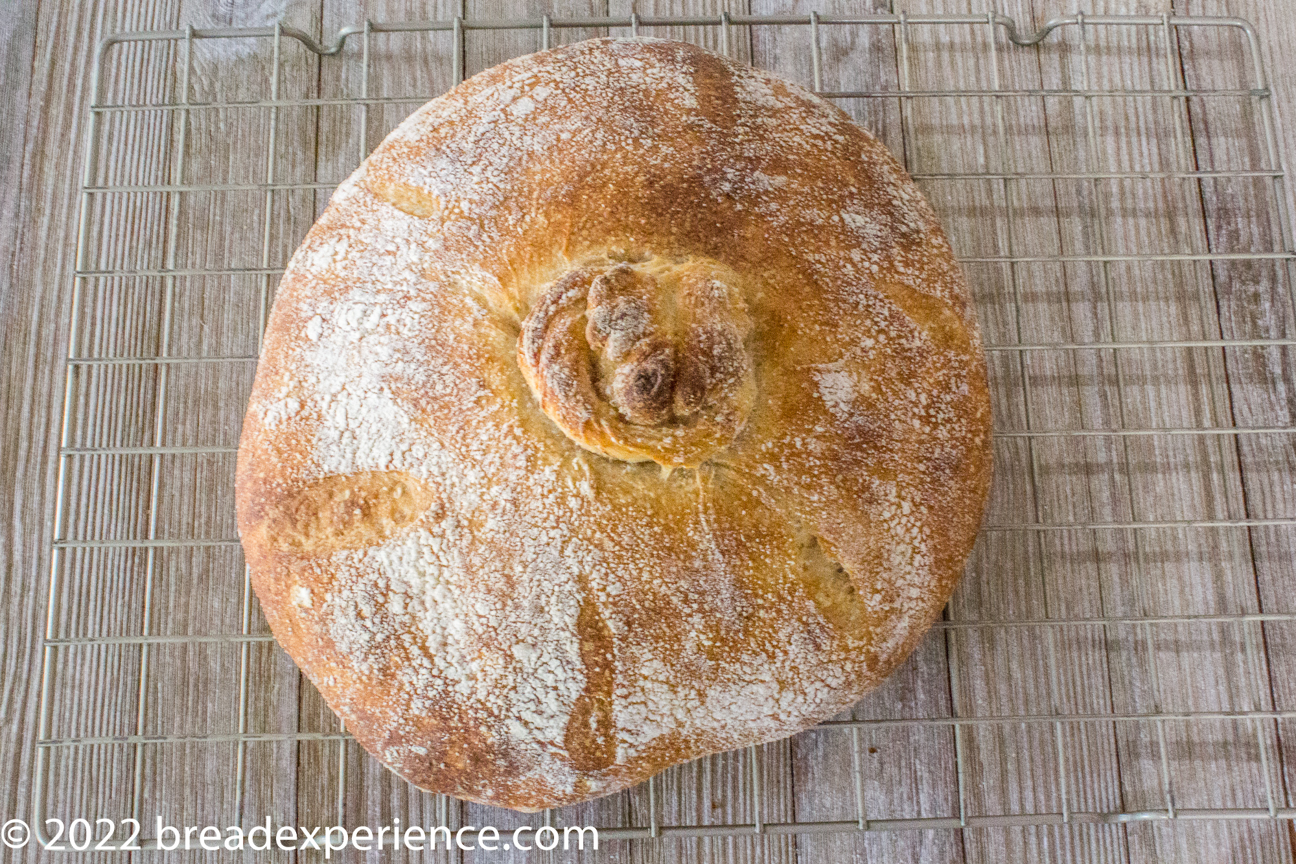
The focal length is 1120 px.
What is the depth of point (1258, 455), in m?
0.445
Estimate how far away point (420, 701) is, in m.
0.335
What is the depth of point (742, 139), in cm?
34.5
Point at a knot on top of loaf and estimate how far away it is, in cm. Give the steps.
Pixel: (641, 357)
Endpoints: (522, 334), (753, 380)
Size in the image = √((753 - 522)² + (380 - 334)²) = 236 px
Actual size ≈ 6.4 cm
Distance = focal length · actual size / size in the image = 1120 · 6.4 / 236 = 30.4 cm
